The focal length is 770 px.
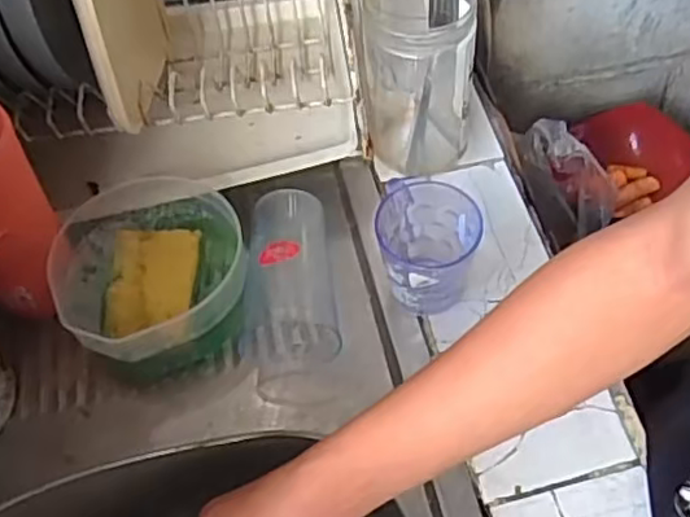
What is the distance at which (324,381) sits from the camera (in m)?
0.600

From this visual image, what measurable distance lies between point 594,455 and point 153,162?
1.479 feet

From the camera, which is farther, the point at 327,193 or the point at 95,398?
the point at 327,193

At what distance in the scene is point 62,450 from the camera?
23.72 inches

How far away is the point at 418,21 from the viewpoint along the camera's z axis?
27.10 inches

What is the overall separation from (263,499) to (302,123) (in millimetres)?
358

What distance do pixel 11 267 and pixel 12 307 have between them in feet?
0.171

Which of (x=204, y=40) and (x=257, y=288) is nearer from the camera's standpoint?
(x=257, y=288)

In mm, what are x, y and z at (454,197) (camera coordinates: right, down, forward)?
(85, -47, 584)

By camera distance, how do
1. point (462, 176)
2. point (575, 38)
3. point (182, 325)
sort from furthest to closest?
point (575, 38) → point (462, 176) → point (182, 325)

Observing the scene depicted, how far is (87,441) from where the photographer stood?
60.4cm

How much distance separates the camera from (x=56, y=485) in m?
0.590

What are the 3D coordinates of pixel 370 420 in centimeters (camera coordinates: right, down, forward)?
(1.5, 9.0, 43.2)

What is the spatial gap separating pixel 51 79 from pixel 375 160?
0.909ft

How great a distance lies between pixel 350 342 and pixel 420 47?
23.2cm

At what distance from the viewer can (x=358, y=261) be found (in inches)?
26.31

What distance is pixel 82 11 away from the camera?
57.1cm

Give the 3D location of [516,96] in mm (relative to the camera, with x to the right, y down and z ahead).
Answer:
(244, -229, 1062)

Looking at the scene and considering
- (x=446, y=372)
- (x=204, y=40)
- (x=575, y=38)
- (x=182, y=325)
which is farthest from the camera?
(x=575, y=38)

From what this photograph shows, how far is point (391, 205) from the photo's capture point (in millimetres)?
606

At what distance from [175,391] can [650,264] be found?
0.390m

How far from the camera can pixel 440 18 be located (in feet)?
2.112

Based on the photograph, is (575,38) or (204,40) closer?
(204,40)
